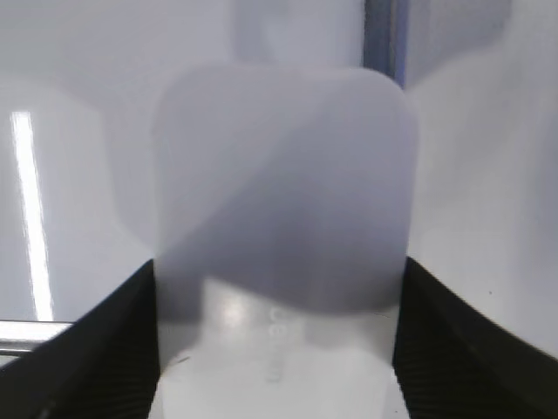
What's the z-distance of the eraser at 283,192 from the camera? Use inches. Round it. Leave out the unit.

4

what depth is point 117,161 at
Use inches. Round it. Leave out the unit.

8

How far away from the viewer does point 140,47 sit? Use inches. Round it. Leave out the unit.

8

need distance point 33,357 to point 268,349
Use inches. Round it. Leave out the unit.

2

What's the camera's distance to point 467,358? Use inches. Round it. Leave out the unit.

3

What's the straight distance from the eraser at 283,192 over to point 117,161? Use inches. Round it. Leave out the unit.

5

